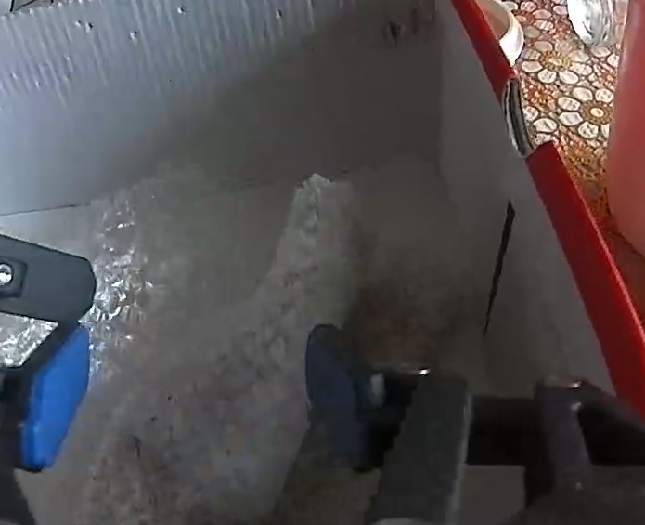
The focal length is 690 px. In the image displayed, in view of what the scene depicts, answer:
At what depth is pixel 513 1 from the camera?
15.83 inches

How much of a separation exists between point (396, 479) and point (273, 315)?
136mm

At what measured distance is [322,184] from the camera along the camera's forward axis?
0.752 feet

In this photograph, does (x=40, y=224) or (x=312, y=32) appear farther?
(x=40, y=224)

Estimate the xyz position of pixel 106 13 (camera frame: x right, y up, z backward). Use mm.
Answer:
(-82, 96, -246)

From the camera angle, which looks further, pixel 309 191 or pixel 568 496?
pixel 309 191

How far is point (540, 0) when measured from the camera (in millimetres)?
401

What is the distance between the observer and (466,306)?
0.839 ft

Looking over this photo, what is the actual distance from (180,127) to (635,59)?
0.611 ft

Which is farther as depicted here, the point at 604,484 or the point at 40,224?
the point at 40,224

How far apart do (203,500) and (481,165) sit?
13.7cm

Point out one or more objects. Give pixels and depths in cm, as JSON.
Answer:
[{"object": "counter", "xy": [559, 83], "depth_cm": 35.1}]

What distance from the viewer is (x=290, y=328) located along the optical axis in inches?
7.96

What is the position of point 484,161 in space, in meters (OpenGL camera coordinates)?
(0.054, 0.032, -0.222)

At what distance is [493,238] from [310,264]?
6.2 cm

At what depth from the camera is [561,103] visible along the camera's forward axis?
13.49 inches

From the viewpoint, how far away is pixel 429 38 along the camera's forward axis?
0.858 ft

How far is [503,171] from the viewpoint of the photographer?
0.199 meters
